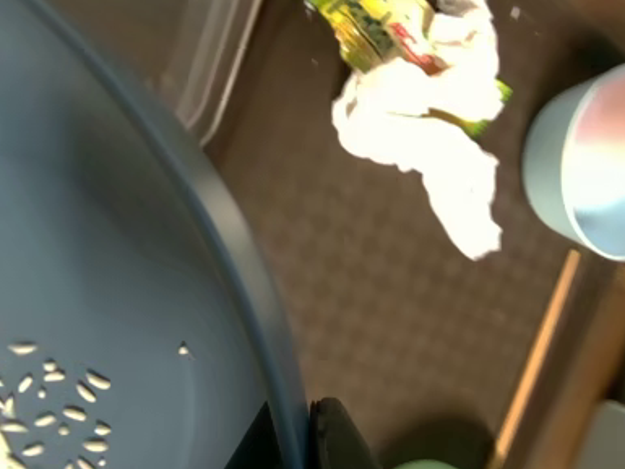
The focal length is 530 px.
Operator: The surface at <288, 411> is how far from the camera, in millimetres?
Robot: Approximately 75 millimetres.
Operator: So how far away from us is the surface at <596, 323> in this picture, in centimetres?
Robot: Approximately 40 centimetres.
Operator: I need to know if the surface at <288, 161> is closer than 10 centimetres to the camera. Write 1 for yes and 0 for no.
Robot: 0
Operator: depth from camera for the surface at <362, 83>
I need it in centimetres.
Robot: Approximately 27 centimetres.
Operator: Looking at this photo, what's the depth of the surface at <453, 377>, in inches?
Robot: Approximately 14 inches.
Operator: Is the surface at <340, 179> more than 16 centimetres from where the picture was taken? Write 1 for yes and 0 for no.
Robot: 1
